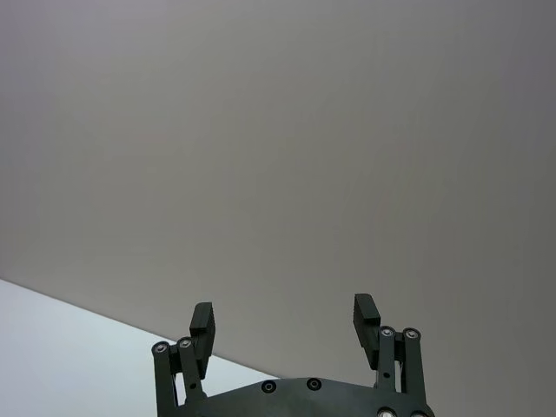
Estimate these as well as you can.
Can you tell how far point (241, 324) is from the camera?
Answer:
44 centimetres
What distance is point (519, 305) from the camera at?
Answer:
29 centimetres
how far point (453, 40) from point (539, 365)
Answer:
29 centimetres
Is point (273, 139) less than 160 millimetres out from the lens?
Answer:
No
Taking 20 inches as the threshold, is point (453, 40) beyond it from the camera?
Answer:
No
